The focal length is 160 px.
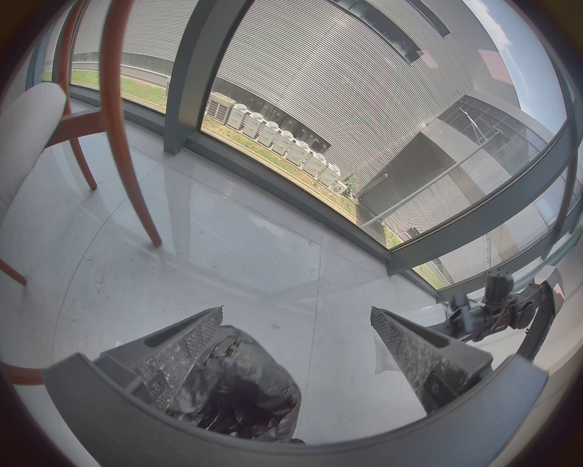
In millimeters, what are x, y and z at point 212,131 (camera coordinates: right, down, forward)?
(-357, -459, 586)

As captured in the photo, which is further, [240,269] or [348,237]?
[348,237]

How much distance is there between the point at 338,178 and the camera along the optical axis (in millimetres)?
702

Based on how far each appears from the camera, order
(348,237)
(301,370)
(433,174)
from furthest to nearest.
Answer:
(348,237) → (433,174) → (301,370)

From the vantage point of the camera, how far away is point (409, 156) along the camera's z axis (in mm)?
539

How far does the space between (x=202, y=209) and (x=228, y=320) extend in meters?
0.38

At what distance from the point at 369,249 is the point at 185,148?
115.5 centimetres

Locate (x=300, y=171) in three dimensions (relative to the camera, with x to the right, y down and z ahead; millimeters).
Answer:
(38, -292, 703)

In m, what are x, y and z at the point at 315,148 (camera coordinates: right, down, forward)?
(0.100, -0.356, 0.607)

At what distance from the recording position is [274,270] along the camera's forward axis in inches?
22.15

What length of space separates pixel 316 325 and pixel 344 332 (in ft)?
0.54

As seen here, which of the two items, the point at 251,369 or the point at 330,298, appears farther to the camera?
the point at 330,298

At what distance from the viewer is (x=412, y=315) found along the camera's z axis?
3.295 feet

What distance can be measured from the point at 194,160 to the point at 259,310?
2.112 ft

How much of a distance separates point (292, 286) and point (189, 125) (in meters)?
0.76

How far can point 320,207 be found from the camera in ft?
2.62

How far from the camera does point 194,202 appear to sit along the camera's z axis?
0.50 metres

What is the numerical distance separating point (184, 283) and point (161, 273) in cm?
7.2

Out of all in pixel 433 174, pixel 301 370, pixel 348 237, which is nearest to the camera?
pixel 301 370

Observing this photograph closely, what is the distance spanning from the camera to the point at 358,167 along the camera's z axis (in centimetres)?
64.0

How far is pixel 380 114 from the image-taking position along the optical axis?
1.465ft

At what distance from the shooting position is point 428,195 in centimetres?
65.7
